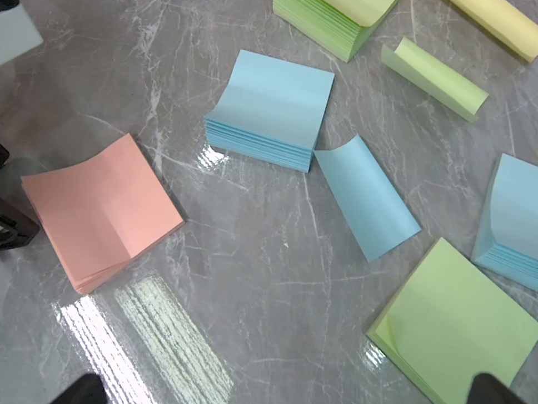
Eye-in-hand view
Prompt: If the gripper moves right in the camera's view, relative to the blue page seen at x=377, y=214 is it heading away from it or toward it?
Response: Toward it.

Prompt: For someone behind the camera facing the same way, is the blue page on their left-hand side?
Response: No.

